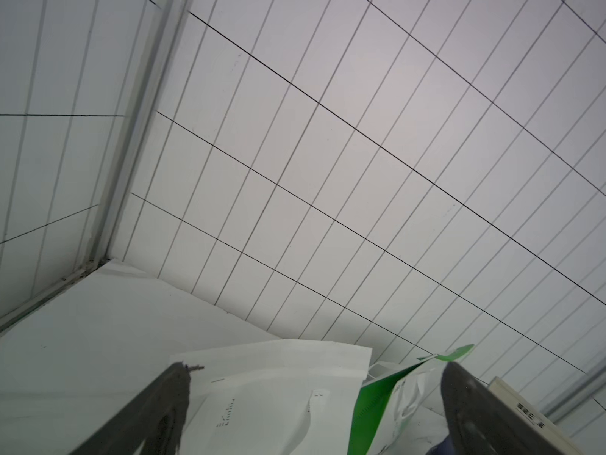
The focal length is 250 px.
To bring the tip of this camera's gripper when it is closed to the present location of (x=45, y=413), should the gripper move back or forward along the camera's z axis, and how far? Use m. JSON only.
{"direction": "forward", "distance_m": 0.209}

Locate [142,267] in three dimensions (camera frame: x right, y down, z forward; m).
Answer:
(-0.357, 0.084, 0.578)

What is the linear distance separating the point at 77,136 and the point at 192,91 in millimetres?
188

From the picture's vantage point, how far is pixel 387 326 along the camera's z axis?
61.5 centimetres

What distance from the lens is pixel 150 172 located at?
512mm

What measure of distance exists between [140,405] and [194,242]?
1.704ft

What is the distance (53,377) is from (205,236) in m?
0.294

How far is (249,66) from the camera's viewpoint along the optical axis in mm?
449

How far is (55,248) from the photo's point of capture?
17.47 inches

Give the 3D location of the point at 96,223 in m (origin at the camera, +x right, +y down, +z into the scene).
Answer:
(-0.409, -0.007, 0.516)

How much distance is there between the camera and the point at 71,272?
0.501 meters

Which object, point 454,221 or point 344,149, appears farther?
point 454,221

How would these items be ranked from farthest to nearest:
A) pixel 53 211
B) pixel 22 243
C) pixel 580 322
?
pixel 580 322
pixel 53 211
pixel 22 243

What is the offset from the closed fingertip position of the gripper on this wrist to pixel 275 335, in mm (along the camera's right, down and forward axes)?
(-64, 188, 507)

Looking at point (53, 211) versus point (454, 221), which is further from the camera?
point (454, 221)

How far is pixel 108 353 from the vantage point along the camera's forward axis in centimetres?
38.6

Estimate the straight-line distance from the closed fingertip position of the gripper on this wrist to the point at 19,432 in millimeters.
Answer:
394

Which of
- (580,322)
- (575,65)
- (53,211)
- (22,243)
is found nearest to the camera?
(22,243)

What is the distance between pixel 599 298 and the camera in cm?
57.3

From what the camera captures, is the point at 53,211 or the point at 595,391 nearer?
the point at 53,211

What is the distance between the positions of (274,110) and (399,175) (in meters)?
0.265

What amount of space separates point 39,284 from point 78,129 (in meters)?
0.262

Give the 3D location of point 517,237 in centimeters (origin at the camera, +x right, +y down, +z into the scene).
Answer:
(45.6, 1.9, 53.3)

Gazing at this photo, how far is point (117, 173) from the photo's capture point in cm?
49.1

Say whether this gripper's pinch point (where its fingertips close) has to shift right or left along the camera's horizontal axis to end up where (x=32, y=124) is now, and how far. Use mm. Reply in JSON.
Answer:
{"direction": "left", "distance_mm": 324}

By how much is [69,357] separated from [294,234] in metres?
0.391

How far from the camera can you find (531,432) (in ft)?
0.207
